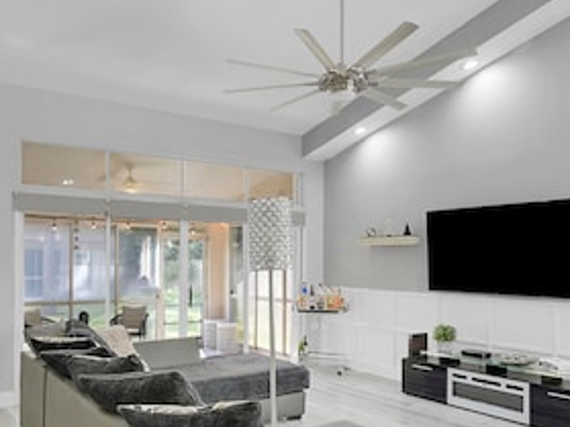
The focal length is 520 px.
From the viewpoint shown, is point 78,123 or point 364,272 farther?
point 364,272

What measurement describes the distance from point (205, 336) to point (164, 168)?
2.32 metres

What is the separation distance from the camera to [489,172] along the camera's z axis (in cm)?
580

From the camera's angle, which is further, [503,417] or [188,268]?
[188,268]

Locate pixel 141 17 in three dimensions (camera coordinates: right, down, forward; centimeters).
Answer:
(-125, -164, 454)

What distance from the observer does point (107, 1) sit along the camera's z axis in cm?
424

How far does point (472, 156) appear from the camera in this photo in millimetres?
5978

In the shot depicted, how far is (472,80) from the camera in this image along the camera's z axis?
6.08m

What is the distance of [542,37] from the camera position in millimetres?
5485

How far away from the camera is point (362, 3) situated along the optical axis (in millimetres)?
4813

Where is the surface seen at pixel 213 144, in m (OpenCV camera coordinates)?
(-0.97, -0.86, 6.81)

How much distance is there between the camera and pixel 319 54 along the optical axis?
11.2 feet

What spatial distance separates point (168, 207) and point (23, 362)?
270 cm

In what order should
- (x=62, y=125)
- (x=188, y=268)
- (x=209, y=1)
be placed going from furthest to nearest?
(x=188, y=268) > (x=62, y=125) > (x=209, y=1)

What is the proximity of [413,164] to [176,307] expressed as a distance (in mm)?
3409

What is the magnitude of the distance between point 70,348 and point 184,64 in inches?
123

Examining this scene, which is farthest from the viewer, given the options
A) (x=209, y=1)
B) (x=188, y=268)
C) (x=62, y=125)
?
(x=188, y=268)

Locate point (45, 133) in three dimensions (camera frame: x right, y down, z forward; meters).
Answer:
(-2.55, -0.82, 5.40)

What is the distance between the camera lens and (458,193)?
19.9ft

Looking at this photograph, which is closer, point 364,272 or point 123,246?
point 123,246

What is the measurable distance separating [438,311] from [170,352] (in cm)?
313

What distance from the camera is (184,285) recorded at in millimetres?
6418

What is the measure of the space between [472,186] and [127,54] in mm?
3855
